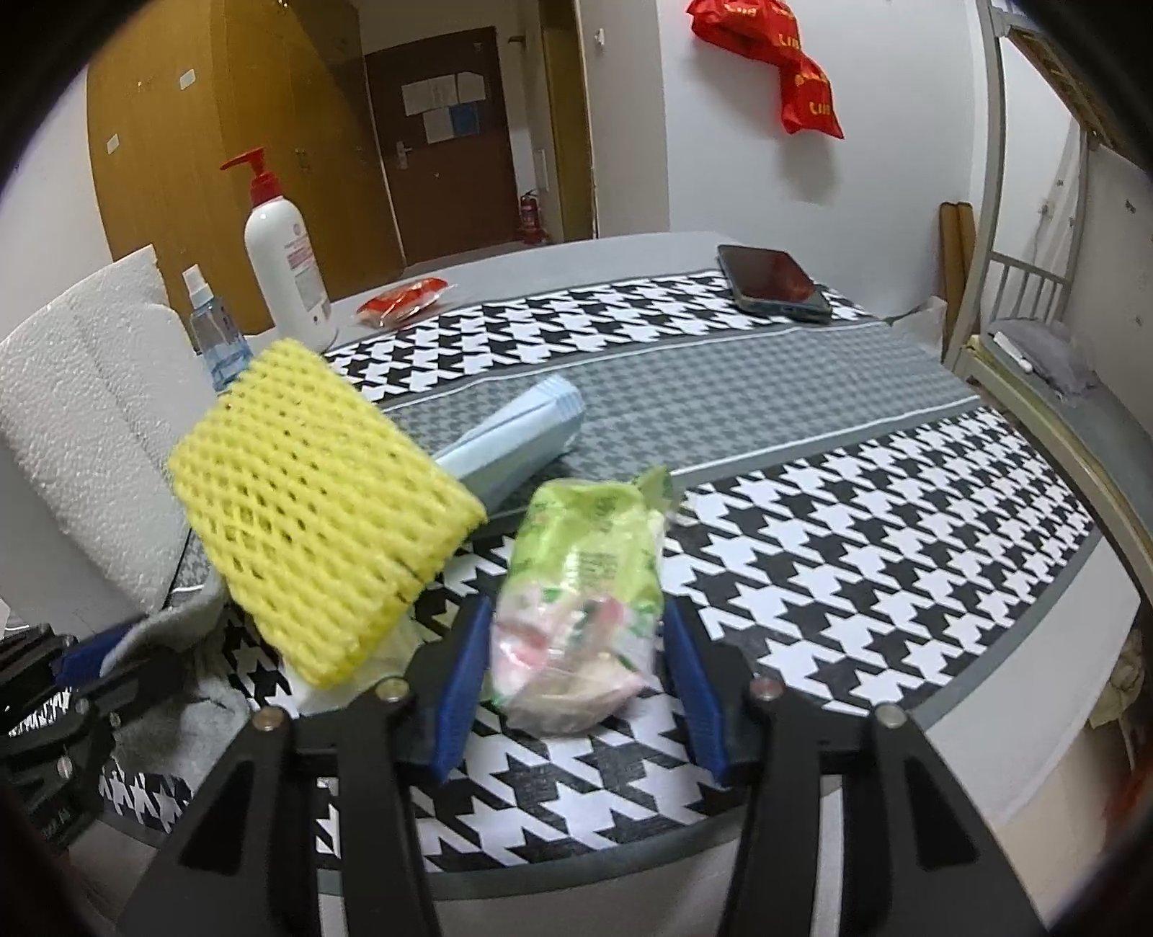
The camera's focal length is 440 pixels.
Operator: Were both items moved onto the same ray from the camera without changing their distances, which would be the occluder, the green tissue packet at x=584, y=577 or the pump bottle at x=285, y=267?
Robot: The green tissue packet.
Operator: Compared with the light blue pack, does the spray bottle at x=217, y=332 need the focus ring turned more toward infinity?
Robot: Yes.
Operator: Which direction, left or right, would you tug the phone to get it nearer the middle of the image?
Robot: Left.
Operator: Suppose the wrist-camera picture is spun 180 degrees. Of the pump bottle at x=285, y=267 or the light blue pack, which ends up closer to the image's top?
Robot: The light blue pack.
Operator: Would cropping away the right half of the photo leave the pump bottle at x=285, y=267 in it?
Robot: Yes.
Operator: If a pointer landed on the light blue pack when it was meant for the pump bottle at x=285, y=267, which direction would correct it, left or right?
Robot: Left.
